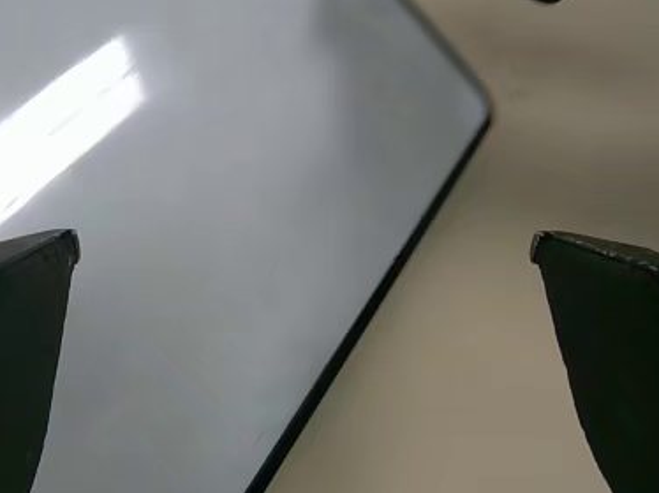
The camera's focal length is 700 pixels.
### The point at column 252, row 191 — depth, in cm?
22.3 centimetres or so.

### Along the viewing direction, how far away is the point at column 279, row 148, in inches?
It's about 9.2 inches away.

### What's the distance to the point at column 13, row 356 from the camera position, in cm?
That's 7.3 centimetres.

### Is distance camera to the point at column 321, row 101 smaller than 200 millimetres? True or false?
false

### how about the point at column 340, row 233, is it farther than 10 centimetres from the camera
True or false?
true

